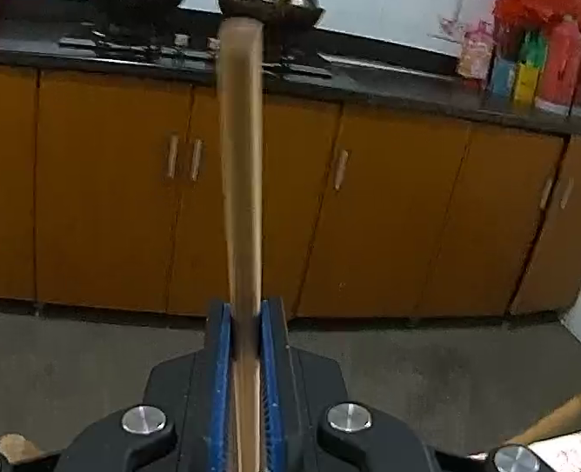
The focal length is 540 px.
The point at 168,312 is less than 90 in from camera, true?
Yes.
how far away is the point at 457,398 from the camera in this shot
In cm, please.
151.5 cm.
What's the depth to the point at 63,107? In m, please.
1.185 m.
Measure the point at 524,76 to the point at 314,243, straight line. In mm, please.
1058 mm.
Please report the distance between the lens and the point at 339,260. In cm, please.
157.3 cm.
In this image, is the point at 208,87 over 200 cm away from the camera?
No.
